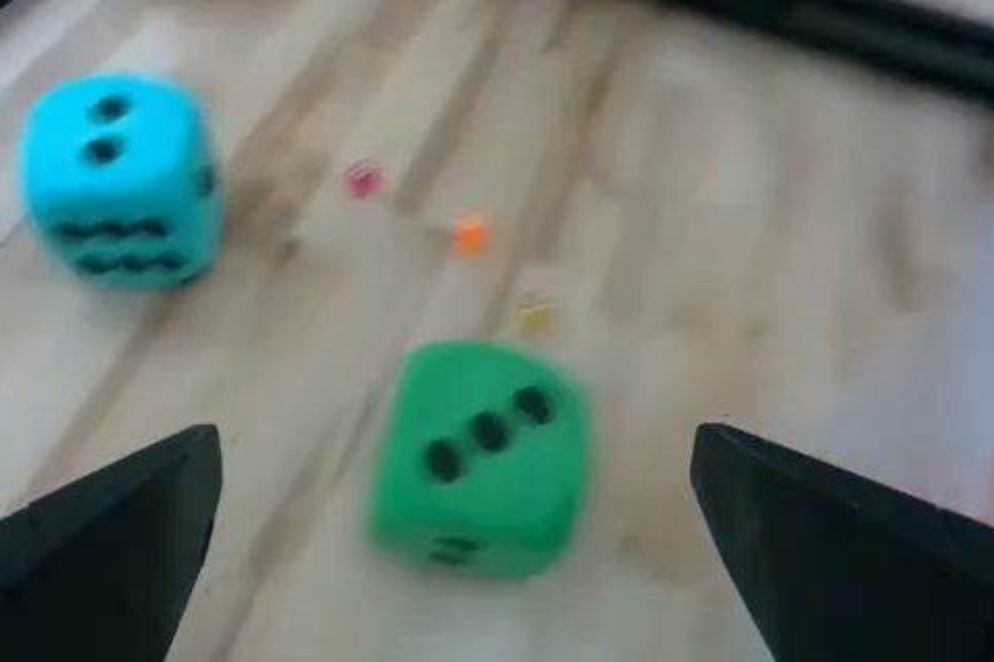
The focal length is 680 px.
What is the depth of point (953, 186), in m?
0.451
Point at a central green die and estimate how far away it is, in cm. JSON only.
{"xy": [482, 456], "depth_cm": 25.0}
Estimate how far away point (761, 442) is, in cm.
9.8
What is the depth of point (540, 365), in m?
0.273
